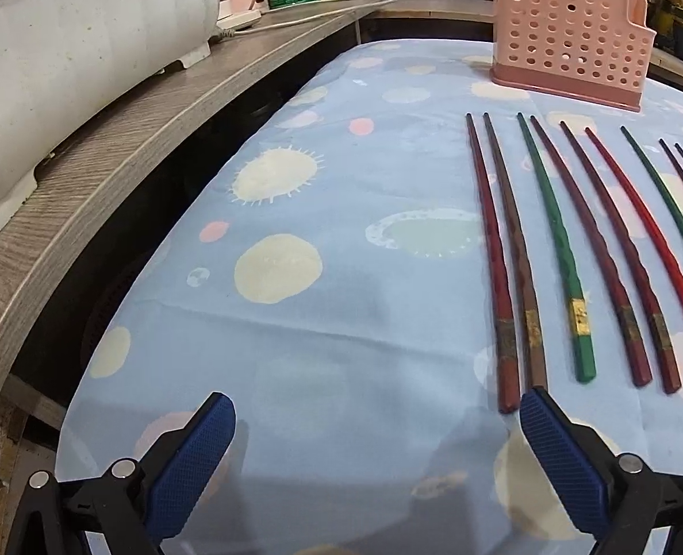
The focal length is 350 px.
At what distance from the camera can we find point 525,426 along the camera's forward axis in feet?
0.330

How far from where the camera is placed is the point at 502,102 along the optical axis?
27.5 centimetres

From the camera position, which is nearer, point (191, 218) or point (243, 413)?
point (243, 413)

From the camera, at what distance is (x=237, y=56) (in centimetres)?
29.0

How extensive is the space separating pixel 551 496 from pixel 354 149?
238 millimetres

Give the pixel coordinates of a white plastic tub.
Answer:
(58, 71)

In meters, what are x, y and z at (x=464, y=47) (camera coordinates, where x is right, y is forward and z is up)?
(0.170, 0.414, 0.339)

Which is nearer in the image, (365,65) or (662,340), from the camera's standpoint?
(662,340)

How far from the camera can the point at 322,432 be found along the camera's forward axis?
124 mm

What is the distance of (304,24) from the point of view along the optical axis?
36.5 cm

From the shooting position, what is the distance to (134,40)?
21.4 centimetres

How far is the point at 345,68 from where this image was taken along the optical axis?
378 mm

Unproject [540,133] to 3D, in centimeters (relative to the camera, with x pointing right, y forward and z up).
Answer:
(15.4, 23.2, 11.6)

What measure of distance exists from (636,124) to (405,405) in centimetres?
35.8

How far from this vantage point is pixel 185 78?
27.4cm

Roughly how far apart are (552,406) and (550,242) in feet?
0.351

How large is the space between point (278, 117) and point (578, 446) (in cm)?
33.1

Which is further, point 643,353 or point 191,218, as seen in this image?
point 191,218
